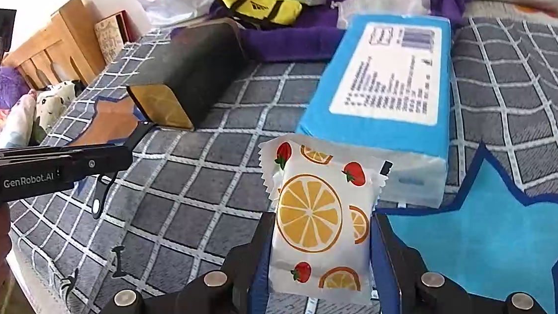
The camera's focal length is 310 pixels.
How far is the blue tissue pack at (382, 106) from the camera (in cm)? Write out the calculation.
True span: about 8.6 cm
Edges: (311, 100), (449, 113)
Span in the image = sqrt((449 - 311)^2 + (113 - 100)^2) = 139 px
Depth = focal length * true span / span in the image = 310 * 8.6 / 139 = 19.2 cm
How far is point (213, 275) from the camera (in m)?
0.077
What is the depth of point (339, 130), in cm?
17.3
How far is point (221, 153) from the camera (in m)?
0.257
